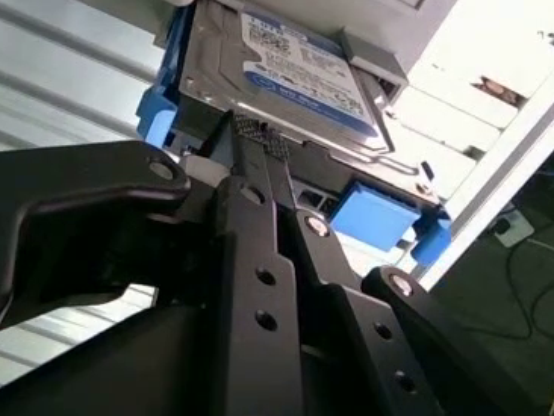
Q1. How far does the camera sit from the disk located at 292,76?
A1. Somewhere near 249 mm.

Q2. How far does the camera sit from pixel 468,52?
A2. Somewhere near 354 mm.

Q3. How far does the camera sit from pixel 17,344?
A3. Somewhere near 469 mm.

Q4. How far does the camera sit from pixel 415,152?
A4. Somewhere near 391 mm.

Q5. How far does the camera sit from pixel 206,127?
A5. Somewhere near 196 mm.

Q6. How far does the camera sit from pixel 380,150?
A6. Somewhere near 230 mm.

